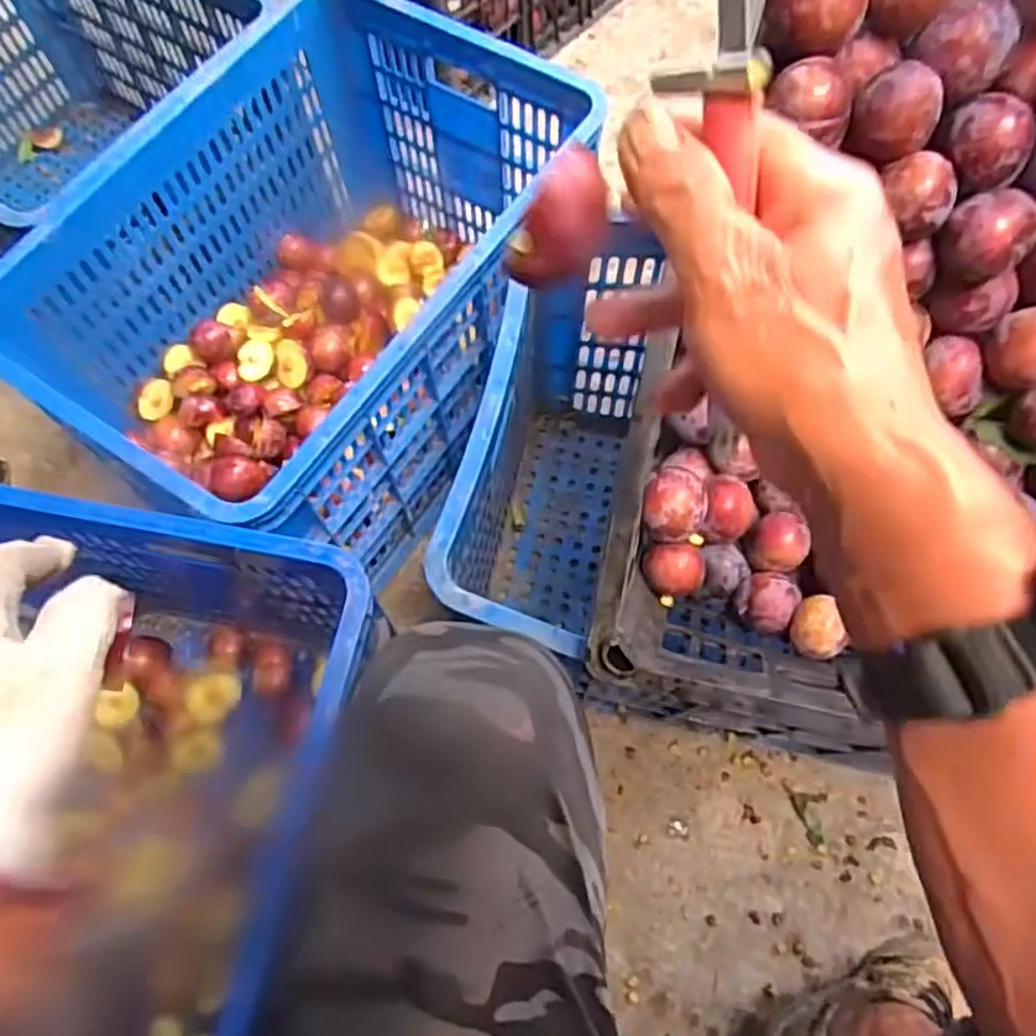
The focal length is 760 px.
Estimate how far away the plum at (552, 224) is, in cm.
28.2
